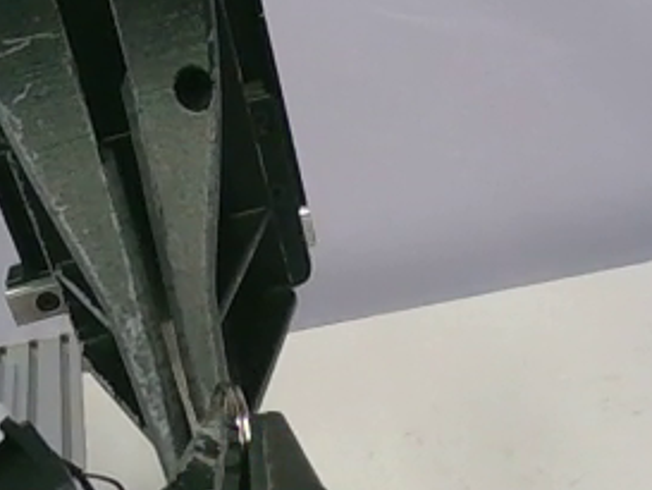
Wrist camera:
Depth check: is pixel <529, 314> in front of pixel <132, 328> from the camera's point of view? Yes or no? No.
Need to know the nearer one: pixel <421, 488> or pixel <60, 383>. In this photo, of pixel <421, 488> and pixel <60, 383>, the one closer to the camera is pixel <421, 488>.
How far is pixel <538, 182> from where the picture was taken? Looking through the camera, pixel <538, 182> is about 90.6 cm away.
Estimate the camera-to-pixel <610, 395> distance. Pixel <610, 395> appears at a camera distance of 74.9 cm.
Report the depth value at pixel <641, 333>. Pixel <641, 333> sits 81.3 cm from the camera.
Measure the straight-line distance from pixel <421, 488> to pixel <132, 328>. A straight line from pixel <421, 488> to pixel <132, 328> would be 54.0 cm long.
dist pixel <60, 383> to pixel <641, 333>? In the real scene, pixel <60, 383> and pixel <641, 333> are separated by 50.5 cm, point to point.
